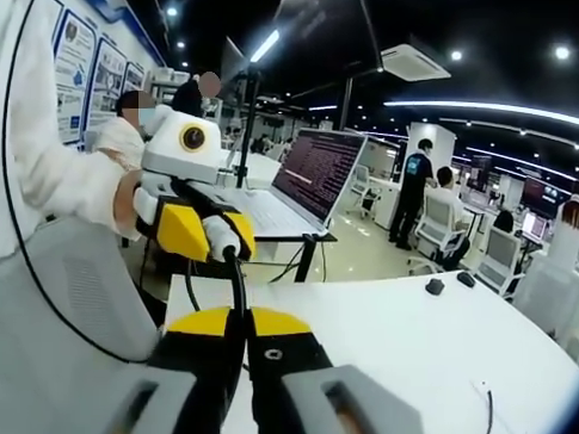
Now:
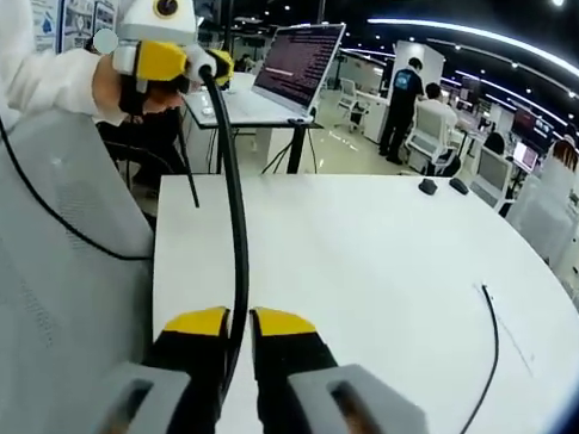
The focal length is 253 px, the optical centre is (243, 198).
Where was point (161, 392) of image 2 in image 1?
on the gripper
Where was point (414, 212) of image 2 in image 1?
[419, 315]
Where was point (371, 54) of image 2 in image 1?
[386, 136]
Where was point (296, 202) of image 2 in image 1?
[303, 315]
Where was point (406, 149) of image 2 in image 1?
[415, 237]
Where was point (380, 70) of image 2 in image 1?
[393, 153]
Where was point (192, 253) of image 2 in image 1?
hidden
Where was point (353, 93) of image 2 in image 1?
[367, 179]
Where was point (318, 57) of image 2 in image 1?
[337, 169]
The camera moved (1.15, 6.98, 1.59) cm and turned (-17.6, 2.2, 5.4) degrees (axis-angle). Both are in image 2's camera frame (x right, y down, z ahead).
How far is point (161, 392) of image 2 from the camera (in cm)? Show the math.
In image 1: it moves with the camera, so can't triangulate
Estimated depth: about 4.7 cm
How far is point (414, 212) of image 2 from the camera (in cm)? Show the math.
In image 1: (419, 315)
Lens distortion: too large to triangulate
Estimated depth: about 54.3 cm
